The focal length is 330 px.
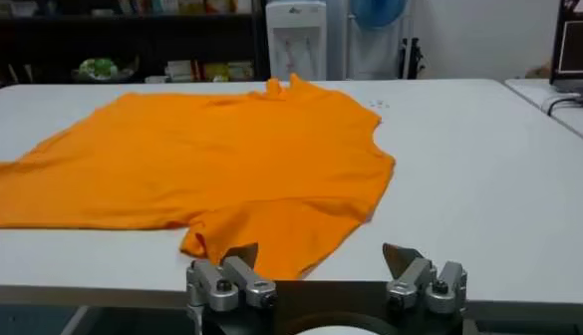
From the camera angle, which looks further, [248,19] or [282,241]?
[248,19]

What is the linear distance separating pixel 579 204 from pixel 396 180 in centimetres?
19.8

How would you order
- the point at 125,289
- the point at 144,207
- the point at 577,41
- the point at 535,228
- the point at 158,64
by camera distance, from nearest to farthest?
1. the point at 125,289
2. the point at 535,228
3. the point at 144,207
4. the point at 577,41
5. the point at 158,64

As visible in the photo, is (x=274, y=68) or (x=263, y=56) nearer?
(x=274, y=68)

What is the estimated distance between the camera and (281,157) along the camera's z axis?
467mm

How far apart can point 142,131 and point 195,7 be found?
1.55 metres

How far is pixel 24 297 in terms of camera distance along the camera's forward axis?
0.30 meters

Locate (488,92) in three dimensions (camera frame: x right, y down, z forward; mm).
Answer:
(409, -156, 656)

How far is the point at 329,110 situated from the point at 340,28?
1.53m

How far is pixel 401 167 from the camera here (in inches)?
16.85

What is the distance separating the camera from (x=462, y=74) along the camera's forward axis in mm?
2011

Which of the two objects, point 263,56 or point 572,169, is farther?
point 263,56

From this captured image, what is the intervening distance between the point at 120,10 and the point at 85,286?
2.18m

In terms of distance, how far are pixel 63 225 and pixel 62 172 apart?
13.0 centimetres

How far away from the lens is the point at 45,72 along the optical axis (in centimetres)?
211.4

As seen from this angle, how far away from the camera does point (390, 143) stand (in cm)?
48.8

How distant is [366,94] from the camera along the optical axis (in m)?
0.68

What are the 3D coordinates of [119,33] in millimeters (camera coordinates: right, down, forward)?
(-1063, -827, 2064)

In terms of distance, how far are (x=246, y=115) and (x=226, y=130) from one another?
0.222ft

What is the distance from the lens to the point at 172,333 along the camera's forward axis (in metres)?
1.02

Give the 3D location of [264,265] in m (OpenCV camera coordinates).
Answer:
(-0.024, 0.089, 0.295)

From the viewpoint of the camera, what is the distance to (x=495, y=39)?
189.2 cm

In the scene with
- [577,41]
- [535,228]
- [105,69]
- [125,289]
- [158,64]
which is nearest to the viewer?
[125,289]
